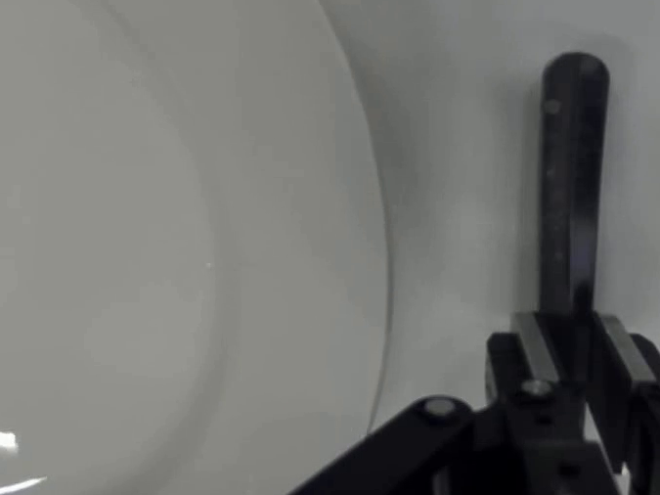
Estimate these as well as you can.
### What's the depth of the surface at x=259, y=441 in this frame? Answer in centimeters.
18.5 cm

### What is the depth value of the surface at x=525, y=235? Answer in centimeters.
15.9 cm

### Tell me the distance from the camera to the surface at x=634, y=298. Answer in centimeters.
16.0 cm

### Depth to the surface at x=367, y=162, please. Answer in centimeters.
16.2 cm

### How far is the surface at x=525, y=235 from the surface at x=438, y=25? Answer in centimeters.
5.3 cm

